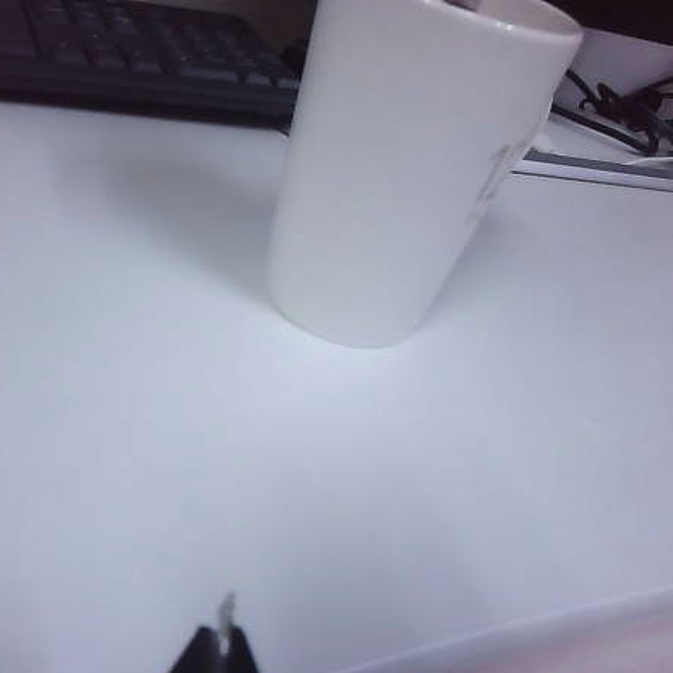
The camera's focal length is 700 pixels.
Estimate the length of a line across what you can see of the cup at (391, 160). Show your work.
Actual size ≈ 7.4 cm
Endpoints: (290, 139), (498, 184)
Size in pixels = √((498 − 290)² + (184 − 139)²) = 213 px
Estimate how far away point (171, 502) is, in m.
0.197
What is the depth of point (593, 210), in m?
0.457
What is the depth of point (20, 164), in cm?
31.4
